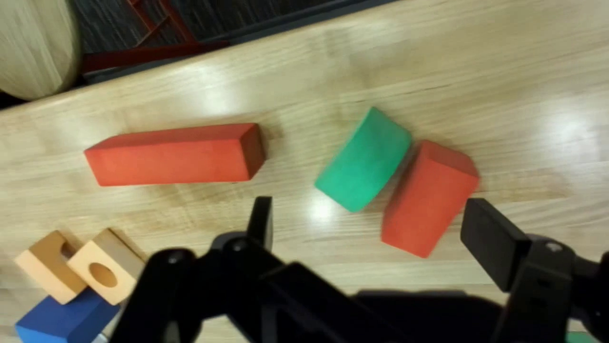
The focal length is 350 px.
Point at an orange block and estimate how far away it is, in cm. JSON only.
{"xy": [438, 184], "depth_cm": 23.1}
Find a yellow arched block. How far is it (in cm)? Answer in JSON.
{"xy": [41, 261], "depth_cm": 39.2}
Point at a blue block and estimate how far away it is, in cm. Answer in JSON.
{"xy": [58, 323], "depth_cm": 40.6}
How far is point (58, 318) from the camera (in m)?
0.41
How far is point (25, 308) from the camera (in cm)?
52.3
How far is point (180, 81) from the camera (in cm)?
29.7
